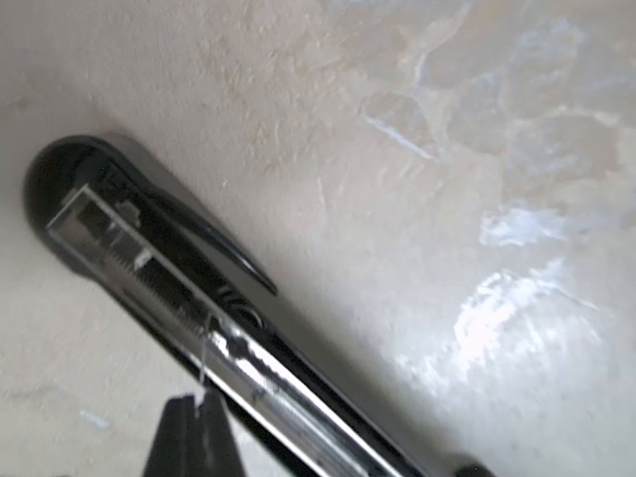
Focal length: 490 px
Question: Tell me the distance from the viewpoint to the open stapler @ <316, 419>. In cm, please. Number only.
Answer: 12.6

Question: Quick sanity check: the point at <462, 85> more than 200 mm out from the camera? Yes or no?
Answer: no

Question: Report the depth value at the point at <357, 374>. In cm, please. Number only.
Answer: 15.2

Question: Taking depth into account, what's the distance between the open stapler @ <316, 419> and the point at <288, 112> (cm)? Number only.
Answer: 6.9

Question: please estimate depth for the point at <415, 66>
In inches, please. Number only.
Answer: 5.1

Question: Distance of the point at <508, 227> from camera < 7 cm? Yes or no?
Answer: no

